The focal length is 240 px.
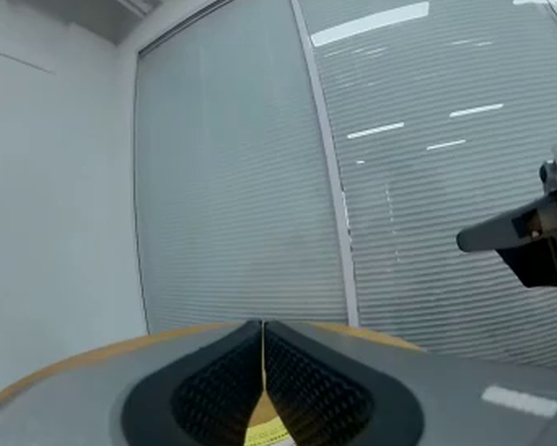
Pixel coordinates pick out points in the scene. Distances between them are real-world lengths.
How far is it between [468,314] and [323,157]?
744mm

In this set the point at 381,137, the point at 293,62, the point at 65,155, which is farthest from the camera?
the point at 65,155

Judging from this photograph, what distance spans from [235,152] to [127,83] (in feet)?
3.50

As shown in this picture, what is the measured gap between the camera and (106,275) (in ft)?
3.75

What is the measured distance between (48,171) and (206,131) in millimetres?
875

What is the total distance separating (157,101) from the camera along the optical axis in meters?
1.23

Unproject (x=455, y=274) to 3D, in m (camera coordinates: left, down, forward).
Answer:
(-0.574, 0.174, 0.707)

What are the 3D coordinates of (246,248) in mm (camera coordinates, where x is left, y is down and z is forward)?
(129, 104, 996)

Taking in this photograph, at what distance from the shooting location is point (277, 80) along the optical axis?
0.95 m

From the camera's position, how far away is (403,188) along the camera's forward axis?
773 mm

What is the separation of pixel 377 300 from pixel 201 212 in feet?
2.65

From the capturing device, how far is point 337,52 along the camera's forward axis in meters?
0.85

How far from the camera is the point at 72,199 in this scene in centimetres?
105.3

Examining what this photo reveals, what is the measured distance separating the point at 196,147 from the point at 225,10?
2.731ft

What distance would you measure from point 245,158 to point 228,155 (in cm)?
8.7

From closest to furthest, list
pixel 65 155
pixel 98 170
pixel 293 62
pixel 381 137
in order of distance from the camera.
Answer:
pixel 381 137, pixel 293 62, pixel 65 155, pixel 98 170

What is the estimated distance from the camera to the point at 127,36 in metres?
1.37

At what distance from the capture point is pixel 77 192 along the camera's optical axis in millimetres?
1082

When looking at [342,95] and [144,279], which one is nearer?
[342,95]

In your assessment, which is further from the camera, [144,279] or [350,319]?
[144,279]

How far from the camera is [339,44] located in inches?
33.14

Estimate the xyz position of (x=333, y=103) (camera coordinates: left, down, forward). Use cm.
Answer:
(-21.1, -45.2, 85.8)

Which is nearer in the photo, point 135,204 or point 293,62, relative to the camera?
point 293,62
